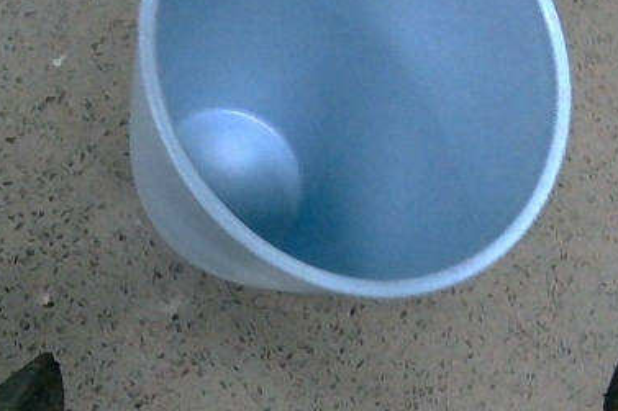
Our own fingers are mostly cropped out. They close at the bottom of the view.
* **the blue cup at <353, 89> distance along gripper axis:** 9.7 centimetres
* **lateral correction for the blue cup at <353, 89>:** right
